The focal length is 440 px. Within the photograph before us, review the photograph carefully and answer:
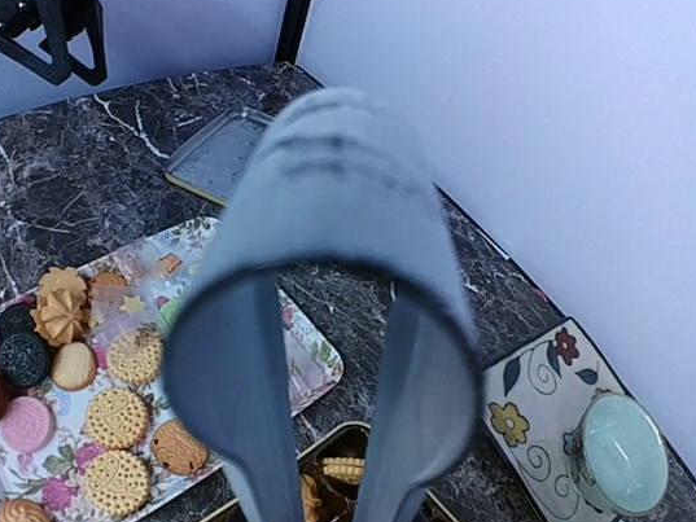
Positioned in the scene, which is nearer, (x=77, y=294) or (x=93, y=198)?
(x=77, y=294)

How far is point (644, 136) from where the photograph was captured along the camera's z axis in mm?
391

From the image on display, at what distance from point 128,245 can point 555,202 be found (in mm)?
475

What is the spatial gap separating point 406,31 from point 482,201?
0.874 feet

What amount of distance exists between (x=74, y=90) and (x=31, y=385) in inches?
19.04

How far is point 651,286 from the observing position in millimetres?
432

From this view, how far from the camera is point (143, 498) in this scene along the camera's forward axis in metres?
0.247

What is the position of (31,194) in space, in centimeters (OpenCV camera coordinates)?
(-34.2, -7.4, 39.3)

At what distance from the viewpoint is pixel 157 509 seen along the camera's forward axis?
7.2 centimetres

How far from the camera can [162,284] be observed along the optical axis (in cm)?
37.2

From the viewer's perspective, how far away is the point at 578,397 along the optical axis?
1.385ft

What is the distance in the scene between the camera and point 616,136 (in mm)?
417

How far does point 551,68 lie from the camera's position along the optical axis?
0.447 meters

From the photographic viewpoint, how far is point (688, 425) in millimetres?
423

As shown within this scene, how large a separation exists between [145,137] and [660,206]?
1.997 feet

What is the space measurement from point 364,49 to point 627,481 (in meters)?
0.667

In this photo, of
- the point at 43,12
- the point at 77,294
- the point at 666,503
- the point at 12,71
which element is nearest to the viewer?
the point at 43,12

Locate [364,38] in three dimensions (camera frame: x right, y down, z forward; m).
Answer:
(0.029, -0.350, 0.638)

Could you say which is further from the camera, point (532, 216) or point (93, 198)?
point (532, 216)

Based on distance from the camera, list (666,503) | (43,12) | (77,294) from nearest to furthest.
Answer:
(43,12)
(77,294)
(666,503)

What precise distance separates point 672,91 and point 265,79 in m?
0.580

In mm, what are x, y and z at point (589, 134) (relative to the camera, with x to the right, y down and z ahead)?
(275, -144, 441)

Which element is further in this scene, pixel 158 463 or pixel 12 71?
pixel 12 71
